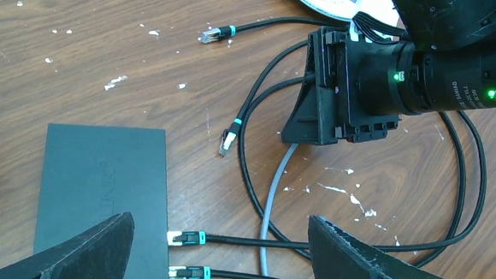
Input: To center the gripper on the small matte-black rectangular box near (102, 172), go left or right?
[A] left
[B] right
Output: A
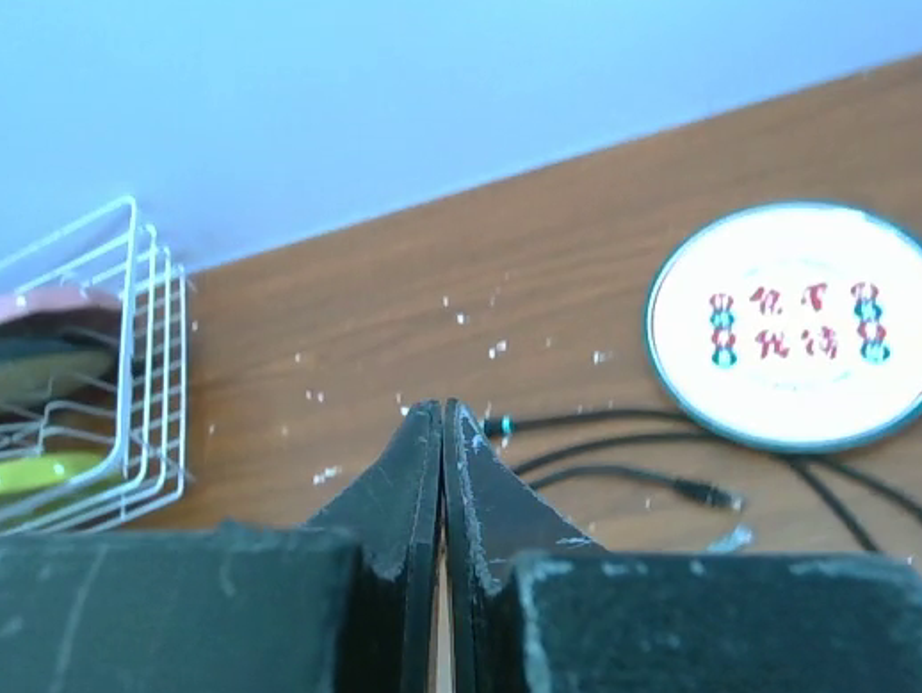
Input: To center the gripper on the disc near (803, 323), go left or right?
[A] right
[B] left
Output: A
